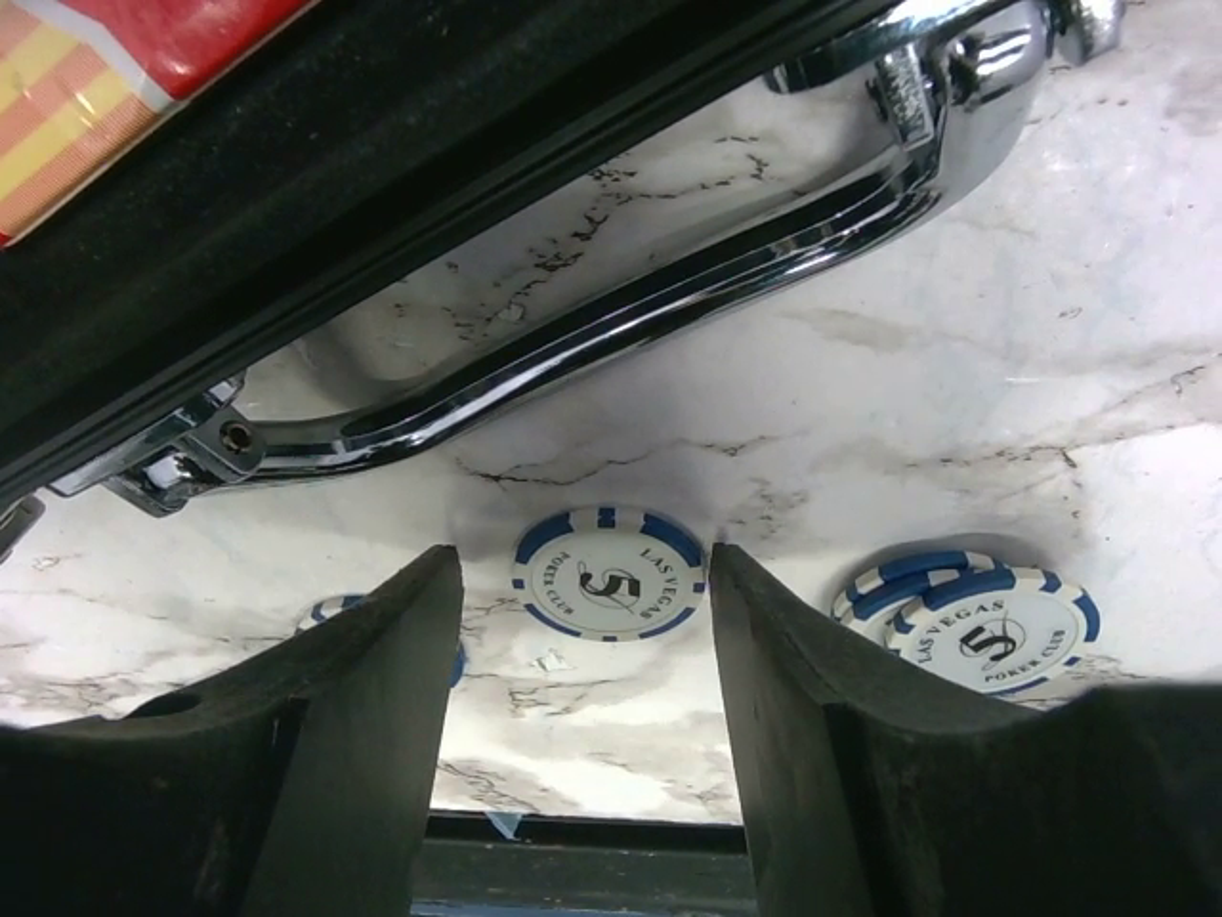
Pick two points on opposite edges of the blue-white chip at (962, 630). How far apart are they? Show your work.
Actual span: about 4.0 cm
Opposite edges: (888, 630), (1098, 630)
Span in pixels = 1098 - 888 = 210 px
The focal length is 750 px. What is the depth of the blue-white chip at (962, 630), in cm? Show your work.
Distance from the camera = focal length * actual span / span in pixels = 750 * 4.0 / 210 = 14.3 cm
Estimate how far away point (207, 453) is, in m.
0.096
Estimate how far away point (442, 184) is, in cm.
6.6
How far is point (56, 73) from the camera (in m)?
0.068
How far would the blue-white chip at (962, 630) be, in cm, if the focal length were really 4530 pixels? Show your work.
Distance from the camera = focal length * actual span / span in pixels = 4530 * 4.0 / 210 = 86.3 cm
